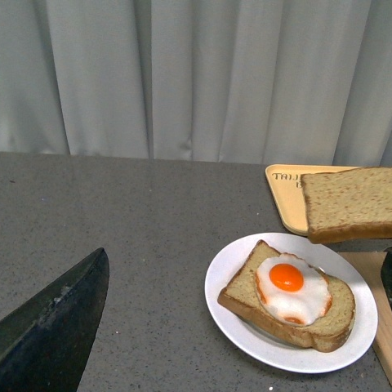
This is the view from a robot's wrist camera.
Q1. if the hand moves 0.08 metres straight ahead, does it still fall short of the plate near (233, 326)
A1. Yes

